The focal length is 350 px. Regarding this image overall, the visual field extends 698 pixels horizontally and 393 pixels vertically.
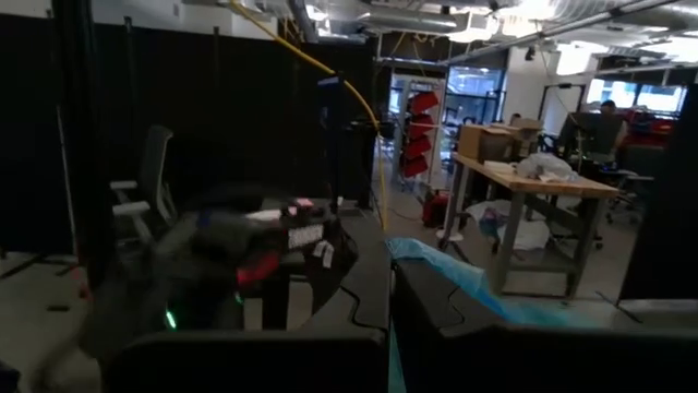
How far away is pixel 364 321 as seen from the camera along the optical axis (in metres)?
0.060

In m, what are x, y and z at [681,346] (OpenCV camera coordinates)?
(0.031, 0.014, 0.034)

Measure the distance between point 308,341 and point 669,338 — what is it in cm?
3.6

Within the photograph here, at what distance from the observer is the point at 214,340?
0.115 feet

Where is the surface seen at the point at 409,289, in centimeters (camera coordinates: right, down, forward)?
(1.1, 2.0, 7.5)

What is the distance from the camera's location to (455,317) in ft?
0.202

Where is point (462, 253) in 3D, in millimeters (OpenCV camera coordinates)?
(813, 434, 2714)

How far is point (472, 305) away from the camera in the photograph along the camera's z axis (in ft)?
0.216

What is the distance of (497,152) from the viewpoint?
2148 mm

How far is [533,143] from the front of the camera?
7.106 ft

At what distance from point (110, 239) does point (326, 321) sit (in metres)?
0.521

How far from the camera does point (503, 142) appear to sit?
83.92 inches

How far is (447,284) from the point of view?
0.075 meters

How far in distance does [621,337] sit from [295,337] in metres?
0.033

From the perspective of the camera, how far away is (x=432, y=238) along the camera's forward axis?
3.019m
